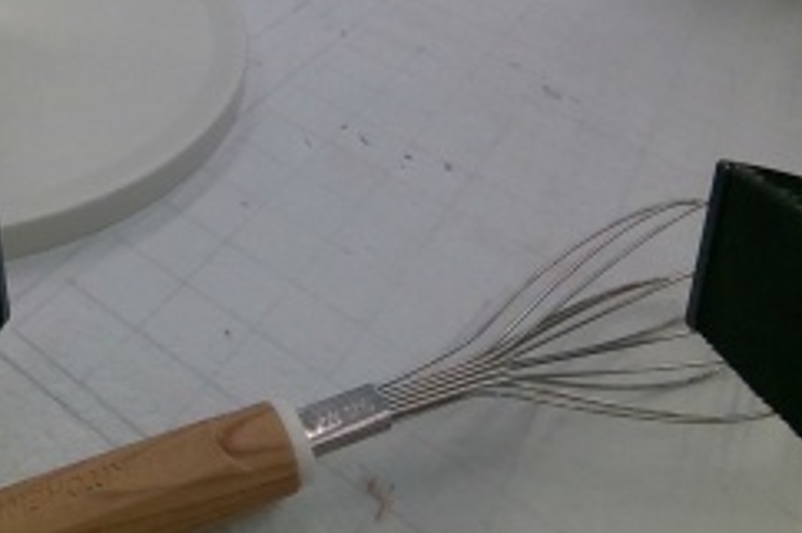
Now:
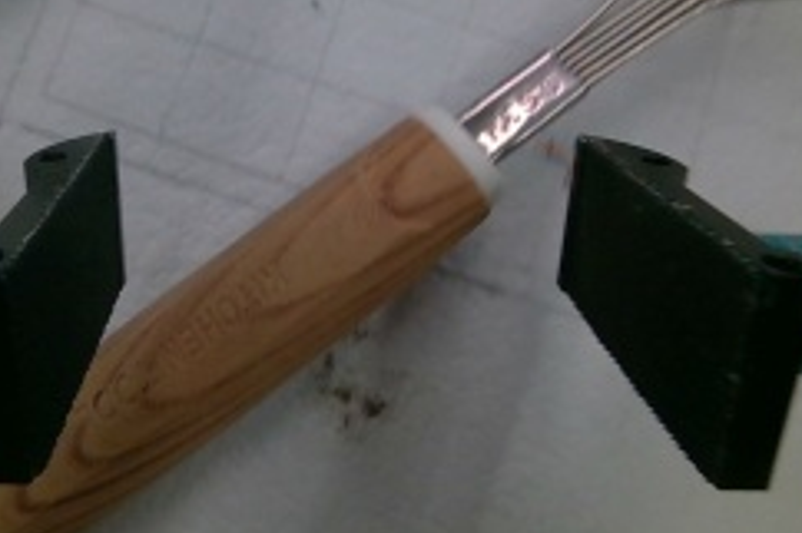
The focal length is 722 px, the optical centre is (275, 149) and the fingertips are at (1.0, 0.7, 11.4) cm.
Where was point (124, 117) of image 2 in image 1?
[61, 362]
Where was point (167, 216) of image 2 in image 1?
[57, 441]
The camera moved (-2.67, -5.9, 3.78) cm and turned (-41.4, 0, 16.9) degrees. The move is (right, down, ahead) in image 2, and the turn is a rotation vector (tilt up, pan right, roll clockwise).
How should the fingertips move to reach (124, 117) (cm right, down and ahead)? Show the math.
In image 1: (61, 362)
Lens distortion: small
With the camera's turn undone = (61, 362) rotated by (41.4, 0, -16.9) degrees = (47, -120)
Shift in y = -120 - 117 = -237 px
Pixels from centre = -120 - 149 = -269 px
Depth = (focal length · move down - pixels from centre · move ahead) / shift = (722 · (-5.9) - (-269) · 3.78) / (-237) = (-4259.8 - (-1016.82)) / (-237) = -3242.98 / (-237) = 13.7 cm
Right of the camera = (x - centre x) · depth / focal length = (124 - 275) · 13.7 / 722 = -2.9 cm
Down from the camera = (y - centre y) · depth / focal length = (117 - 149) · 13.7 / 722 = -0.6 cm
From the fingertips = (right, down, depth) - fingertips = (-2.9, -0.6, 13.7) - (1.0, 0.7, 11.4) = (-3.9, -1.3, 2.3) cm
Between the fingers? no
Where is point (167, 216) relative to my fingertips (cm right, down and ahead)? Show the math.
In image 1: (57, 441)
Lens distortion: small
With the camera's turn undone = (57, 441) rotated by (41.4, 0, -16.9) degrees = (80, -47)
Shift in y = -47 - 216 = -263 px
Pixels from centre = -47 - 149 = -196 px
Depth = (focal length · move down - pixels from centre · move ahead) / shift = (722 · (-5.9) - (-196) · 3.78) / (-263) = (-4259.8 - (-740.88)) / (-263) = -3518.92 / (-263) = 13.4 cm
Right of the camera = (x - centre x) · depth / focal length = (167 - 275) · 13.4 / 722 = -2.0 cm
Down from the camera = (y - centre y) · depth / focal length = (216 - 149) · 13.4 / 722 = 1.2 cm
From the fingertips = (right, down, depth) - fingertips = (-2.0, 1.2, 13.4) - (1.0, 0.7, 11.4) = (-3.0, 0.5, 2.0) cm
Between the fingers? no
